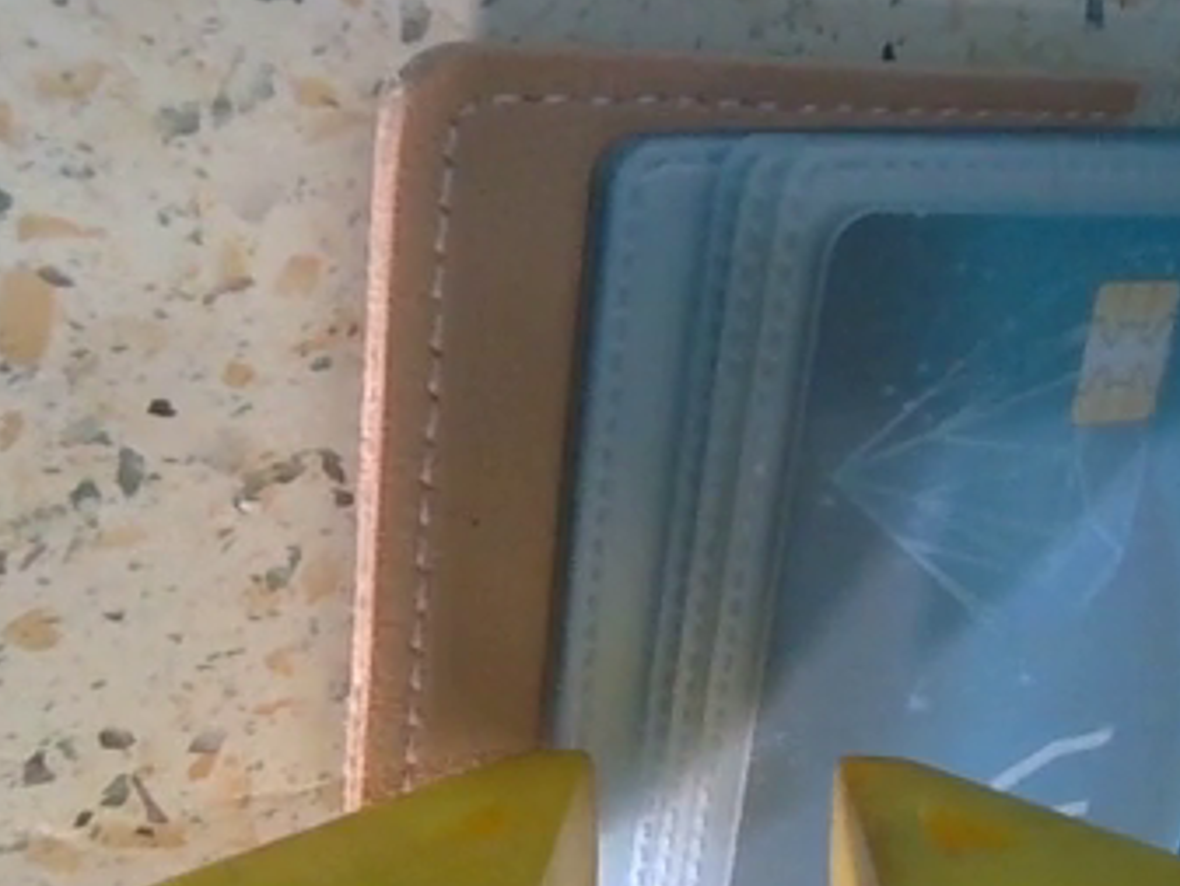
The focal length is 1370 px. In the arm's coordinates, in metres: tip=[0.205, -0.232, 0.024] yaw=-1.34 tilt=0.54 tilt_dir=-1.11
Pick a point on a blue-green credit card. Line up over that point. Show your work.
Blue-green credit card: pixel (1080, 506)
Spot straight below the gripper: (692, 804)
Error right in the picture: about 0.032 m
Error up in the picture: about 0.016 m
Picture right, in the arm's axes = (cos(yaw), sin(yaw)) = (cos(-1.34), sin(-1.34)) = (0.229, -0.973)
Picture up, in the arm's axes = (-sin(yaw), cos(yaw)) = (0.973, 0.229)
Move = error right * picture right + error up * picture up = 0.032 * (0.229, -0.973) + 0.016 * (0.973, 0.229) = (0.023, -0.027) m
New position = tip + move = (0.205, -0.232) + (0.023, -0.027) = (0.228, -0.259) m
Length of the move = sqrt(0.023^2 + (-0.027)^2) = 0.035 m
Lined up before moving (within 0.02 m)? 0.035 >= 0.02, so no
